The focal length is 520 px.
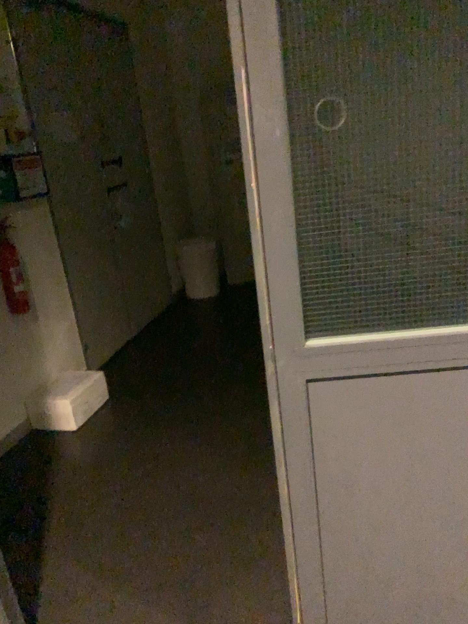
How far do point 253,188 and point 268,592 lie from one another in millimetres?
1425

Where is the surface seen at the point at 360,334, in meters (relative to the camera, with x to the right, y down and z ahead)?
(0.28, 0.06, 1.17)

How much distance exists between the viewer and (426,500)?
1.28m

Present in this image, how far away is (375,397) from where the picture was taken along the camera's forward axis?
3.92ft

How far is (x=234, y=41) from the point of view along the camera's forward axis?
0.99 m

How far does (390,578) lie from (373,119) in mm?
1129

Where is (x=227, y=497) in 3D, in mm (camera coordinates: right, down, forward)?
(-27, 839, 2287)

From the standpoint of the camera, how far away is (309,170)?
1061 millimetres

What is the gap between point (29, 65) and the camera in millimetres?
3139

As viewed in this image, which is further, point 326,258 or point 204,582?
point 204,582

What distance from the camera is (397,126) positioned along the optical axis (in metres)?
1.02

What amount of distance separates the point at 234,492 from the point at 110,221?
96.3 inches

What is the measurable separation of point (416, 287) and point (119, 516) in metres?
1.70

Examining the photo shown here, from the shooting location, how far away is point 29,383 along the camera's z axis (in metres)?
3.04

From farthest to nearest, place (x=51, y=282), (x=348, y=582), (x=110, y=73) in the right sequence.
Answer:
(x=110, y=73) > (x=51, y=282) > (x=348, y=582)

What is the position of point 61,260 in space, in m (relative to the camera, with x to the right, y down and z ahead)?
(-1.10, -0.28, 3.36)

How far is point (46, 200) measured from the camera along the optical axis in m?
3.23

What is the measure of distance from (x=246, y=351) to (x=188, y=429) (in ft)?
3.42

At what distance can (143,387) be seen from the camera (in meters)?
3.40

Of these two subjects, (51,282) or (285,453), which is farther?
(51,282)

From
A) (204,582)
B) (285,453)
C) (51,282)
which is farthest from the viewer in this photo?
(51,282)

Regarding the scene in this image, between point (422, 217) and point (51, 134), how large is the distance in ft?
9.43

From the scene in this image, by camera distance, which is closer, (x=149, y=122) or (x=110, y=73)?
(x=110, y=73)
